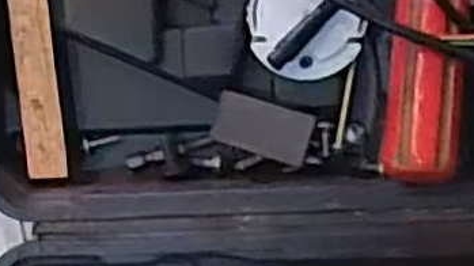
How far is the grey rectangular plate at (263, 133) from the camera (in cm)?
35.4
